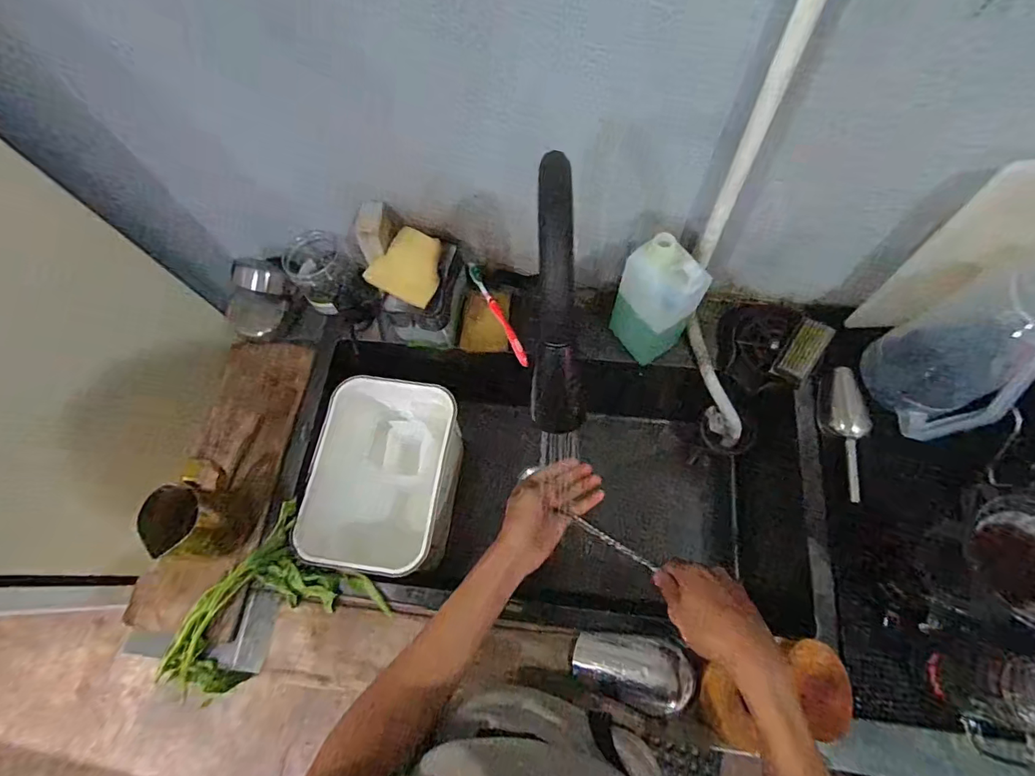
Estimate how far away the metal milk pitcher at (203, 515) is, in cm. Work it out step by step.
Edge pixels: (136, 519), (256, 519)
Actual span across the line of sight ≈ 15.1 cm
Apparent span = 256 - 136 = 120 px
Focal length ≈ 490 px
Depth = focal length * actual span / apparent span = 490 * 15.1 / 120 = 61.7 cm
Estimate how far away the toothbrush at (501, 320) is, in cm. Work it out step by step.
Edge pixels: (470, 264), (528, 367)
Actual span across the line of sight ≈ 17.9 cm
Apparent span = sqrt((528 - 470)^2 + (367 - 264)^2) = 118 px
Depth = focal length * actual span / apparent span = 490 * 17.9 / 118 = 74.3 cm
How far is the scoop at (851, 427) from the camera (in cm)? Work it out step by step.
Edge pixels: (818, 383), (860, 502)
Actual span across the line of sight ≈ 17.2 cm
Apparent span = sqrt((860 - 818)^2 + (502 - 383)^2) = 126 px
Depth = focal length * actual span / apparent span = 490 * 17.2 / 126 = 66.9 cm
